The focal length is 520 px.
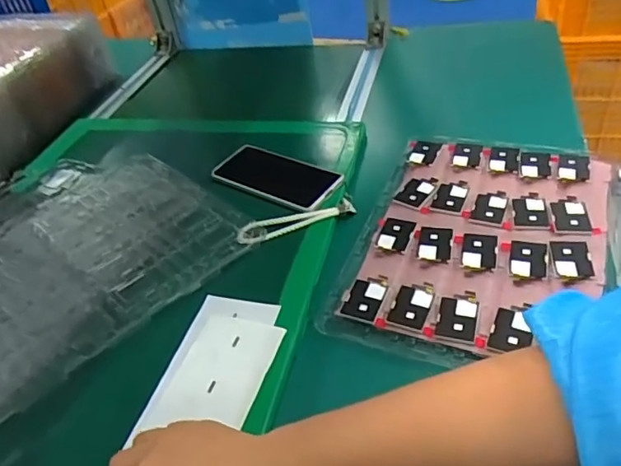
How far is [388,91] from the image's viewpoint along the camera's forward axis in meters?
1.017

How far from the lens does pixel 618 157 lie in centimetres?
143.6

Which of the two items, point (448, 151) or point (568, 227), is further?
point (448, 151)

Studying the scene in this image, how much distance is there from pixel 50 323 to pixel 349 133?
0.424 metres

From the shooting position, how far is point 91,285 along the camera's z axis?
52.4 centimetres

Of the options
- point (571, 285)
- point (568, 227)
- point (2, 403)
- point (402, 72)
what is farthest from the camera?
point (402, 72)

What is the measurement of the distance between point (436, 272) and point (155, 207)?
327 millimetres

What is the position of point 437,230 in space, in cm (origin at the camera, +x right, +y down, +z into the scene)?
(13.6, -0.2, 55.5)

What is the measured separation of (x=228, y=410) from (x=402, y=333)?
167mm

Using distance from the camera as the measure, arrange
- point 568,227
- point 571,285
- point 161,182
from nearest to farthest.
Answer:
1. point 571,285
2. point 568,227
3. point 161,182

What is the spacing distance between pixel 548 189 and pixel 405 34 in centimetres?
49.6

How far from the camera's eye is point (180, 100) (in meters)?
1.063

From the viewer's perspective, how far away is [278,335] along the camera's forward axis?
1.571 feet

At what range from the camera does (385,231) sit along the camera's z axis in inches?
22.22

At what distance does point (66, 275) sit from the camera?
1.759ft

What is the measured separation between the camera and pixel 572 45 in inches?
50.12

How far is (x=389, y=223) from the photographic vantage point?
569 millimetres

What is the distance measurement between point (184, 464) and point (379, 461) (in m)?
0.117

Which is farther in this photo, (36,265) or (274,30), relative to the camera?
(274,30)

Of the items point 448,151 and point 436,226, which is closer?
point 436,226

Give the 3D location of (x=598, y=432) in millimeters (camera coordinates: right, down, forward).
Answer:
(148, 103, 268)

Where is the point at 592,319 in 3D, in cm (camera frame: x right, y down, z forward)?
(15.3, 4.7, 28.3)

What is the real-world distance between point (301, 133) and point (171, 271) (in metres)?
0.290
